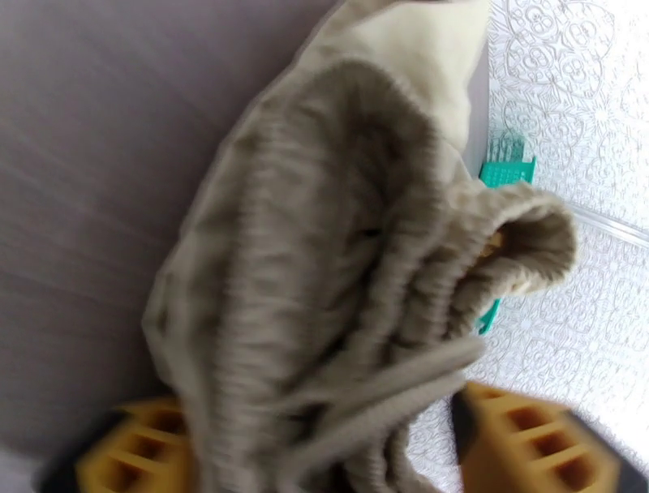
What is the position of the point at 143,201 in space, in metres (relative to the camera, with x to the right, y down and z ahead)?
(-0.042, -0.009, 0.065)

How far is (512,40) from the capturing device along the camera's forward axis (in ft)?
1.203

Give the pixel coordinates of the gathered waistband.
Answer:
(350, 267)

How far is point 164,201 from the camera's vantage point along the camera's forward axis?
0.231 feet

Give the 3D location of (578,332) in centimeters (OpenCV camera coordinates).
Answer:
(60.5, 22.9, 65.5)

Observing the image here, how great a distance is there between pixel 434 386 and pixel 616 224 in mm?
893

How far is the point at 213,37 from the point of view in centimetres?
6.5

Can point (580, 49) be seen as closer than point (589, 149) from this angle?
Yes

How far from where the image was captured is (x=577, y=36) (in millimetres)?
289

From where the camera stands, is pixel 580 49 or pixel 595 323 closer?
pixel 580 49

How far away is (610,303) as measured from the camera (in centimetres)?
63.7

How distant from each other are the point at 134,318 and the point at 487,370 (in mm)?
816

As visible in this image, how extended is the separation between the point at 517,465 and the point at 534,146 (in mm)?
672

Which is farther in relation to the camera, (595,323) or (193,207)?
(595,323)

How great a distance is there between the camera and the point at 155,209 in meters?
0.069

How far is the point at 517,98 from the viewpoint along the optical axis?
47.3 centimetres

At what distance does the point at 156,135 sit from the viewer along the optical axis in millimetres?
63

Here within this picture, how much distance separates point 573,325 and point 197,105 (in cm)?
89.4
